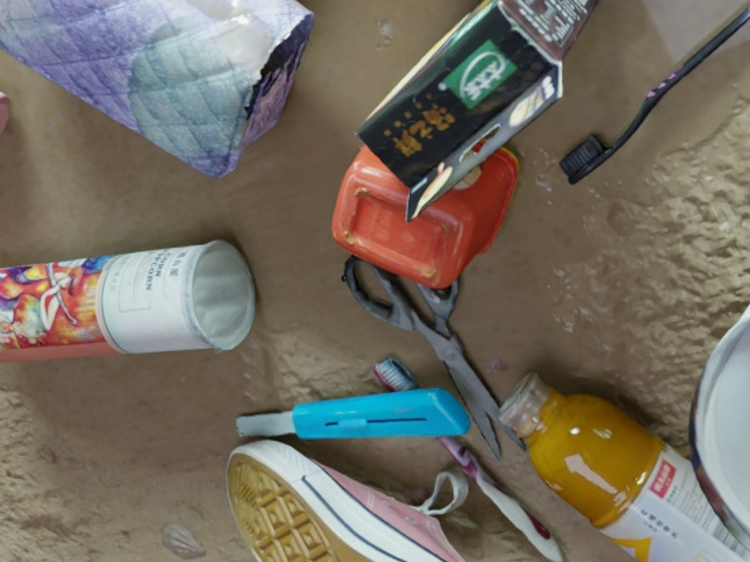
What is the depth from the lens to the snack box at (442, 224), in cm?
71.1
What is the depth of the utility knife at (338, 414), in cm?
84.5
